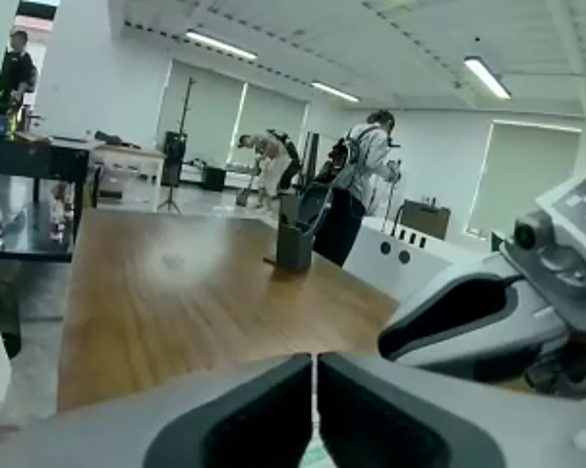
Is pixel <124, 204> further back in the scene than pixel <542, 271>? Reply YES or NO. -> YES
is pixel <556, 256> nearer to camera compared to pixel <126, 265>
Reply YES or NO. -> YES
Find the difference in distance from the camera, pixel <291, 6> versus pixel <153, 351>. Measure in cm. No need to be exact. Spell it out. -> Two hundred sixty-eight centimetres
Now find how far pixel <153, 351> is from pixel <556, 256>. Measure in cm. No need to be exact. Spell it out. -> Thirty-nine centimetres
